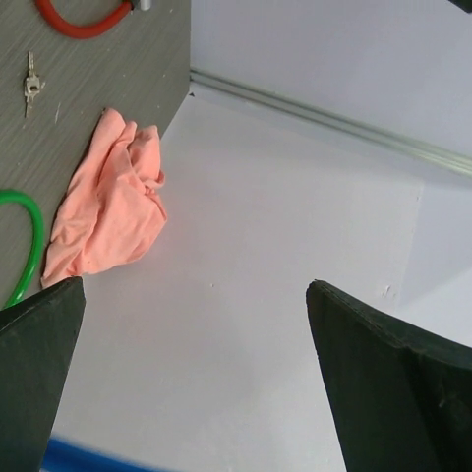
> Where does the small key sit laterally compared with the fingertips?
17.2 centimetres to the left.
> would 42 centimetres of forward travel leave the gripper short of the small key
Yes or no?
No.
